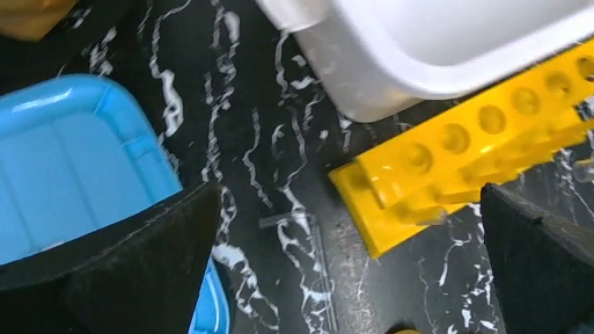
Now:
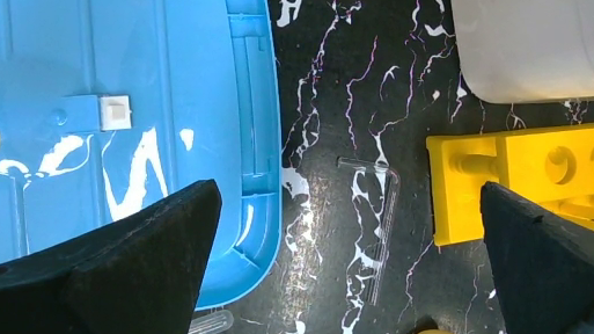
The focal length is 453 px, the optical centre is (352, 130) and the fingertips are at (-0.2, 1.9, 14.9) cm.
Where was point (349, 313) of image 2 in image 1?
out of view
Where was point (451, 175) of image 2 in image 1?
[357, 195]
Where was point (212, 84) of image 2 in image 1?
[128, 203]
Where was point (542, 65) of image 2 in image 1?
[367, 87]
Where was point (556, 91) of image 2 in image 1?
[403, 98]
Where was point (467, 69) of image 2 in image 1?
[339, 103]
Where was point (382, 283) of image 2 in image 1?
[338, 310]
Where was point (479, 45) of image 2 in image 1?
[344, 79]
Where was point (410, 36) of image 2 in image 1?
[283, 96]
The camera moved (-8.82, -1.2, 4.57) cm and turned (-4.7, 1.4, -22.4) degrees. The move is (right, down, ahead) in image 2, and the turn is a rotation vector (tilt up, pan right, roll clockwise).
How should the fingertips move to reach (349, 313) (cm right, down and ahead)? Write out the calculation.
Match in image 1: out of view, so can't triangulate
Estimated depth ≈ 31.0 cm
Right of the camera = (x - centre x) * depth / focal length = (349 - 352) * 31.0 / 453 = -0.2 cm
Down from the camera = (y - centre y) * depth / focal length = (313 - 130) * 31.0 / 453 = 12.5 cm
Offset = (right, down, depth) - fingertips = (-0.2, 12.5, 31.0) - (-0.2, 1.9, 14.9) = (0.0, 10.6, 16.1) cm
Is that point where the fingertips would close? no
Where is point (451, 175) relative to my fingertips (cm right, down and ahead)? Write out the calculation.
Match in image 1: (357, 195)
Lens distortion: small
Corrected for the turn = (357, 195) rotated by (4.7, -1.4, 22.4) degrees = (328, 153)
Shift in x = 328 - 451 = -123 px
Pixels from centre = 328 - 352 = -24 px
Depth = (focal length * move right - pixels from centre * move ahead) / shift = (453 * (-8.82) - (-24) * 4.57) / (-123) = (-3995.46 - (-109.68)) / (-123) = -3885.78 / (-123) = 31.6 cm
Right of the camera = (x - centre x) * depth / focal length = (451 - 352) * 31.6 / 453 = 6.9 cm
Down from the camera = (y - centre y) * depth / focal length = (175 - 130) * 31.6 / 453 = 3.1 cm
Offset = (right, down, depth) - fingertips = (6.9, 3.1, 31.6) - (-0.2, 1.9, 14.9) = (7.1, 1.2, 16.7) cm
Is that point where the fingertips would close? no
